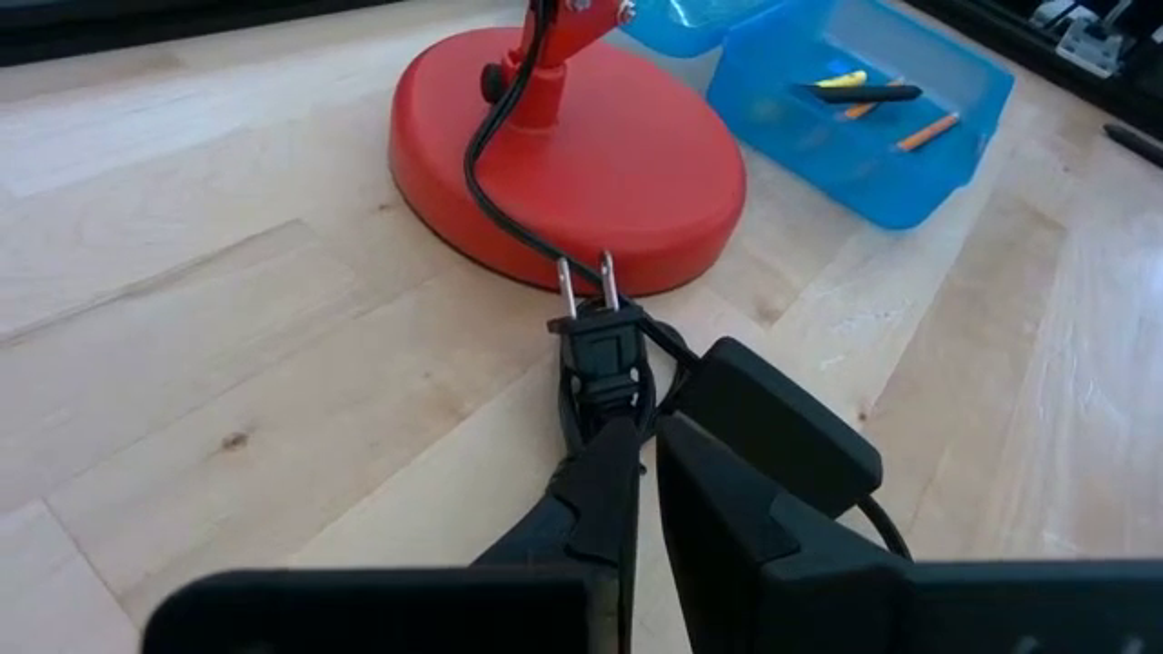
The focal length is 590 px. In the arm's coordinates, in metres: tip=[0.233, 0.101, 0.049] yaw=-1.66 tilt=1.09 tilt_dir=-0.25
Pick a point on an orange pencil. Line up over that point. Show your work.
Orange pencil: pixel (927, 133)
Spot straight below the gripper: (558, 549)
Offset right in the picture ~ 0.221 m
Offset up in the picture ~ 0.275 m
Picture right, in the arm's axes = (cos(yaw), sin(yaw)) = (cos(-1.66), sin(-1.66)) = (-0.089, -0.996)
Picture up, in the arm's axes = (-sin(yaw), cos(yaw)) = (0.996, -0.089)
Move = offset right * picture right + offset up * picture up = 0.221 * (-0.089, -0.996) + 0.275 * (0.996, -0.089) = (0.254, -0.245) m
Target = tip + move = (0.233, 0.101) + (0.254, -0.245) = (0.487, -0.144) m
Distance to move = sqrt(0.254**2 + (-0.245)**2) = 0.353 m
Lined up already (within 0.02 m)? 0.353 >= 0.02, so no
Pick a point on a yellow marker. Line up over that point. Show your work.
Yellow marker: pixel (840, 80)
Spot straight below the gripper: (558, 549)
Offset right in the picture ~ 0.160 m
Offset up in the picture ~ 0.295 m
Picture right, in the arm's axes = (cos(yaw), sin(yaw)) = (cos(-1.66), sin(-1.66)) = (-0.089, -0.996)
Picture up, in the arm's axes = (-sin(yaw), cos(yaw)) = (0.996, -0.089)
Move = offset right * picture right + offset up * picture up = 0.160 * (-0.089, -0.996) + 0.295 * (0.996, -0.089) = (0.280, -0.186) m
Target = tip + move = (0.233, 0.101) + (0.280, -0.186) = (0.513, -0.085) m
Distance to move = sqrt(0.280**2 + (-0.186)**2) = 0.336 m
Lined up already (within 0.02 m)? 0.336 >= 0.02, so no
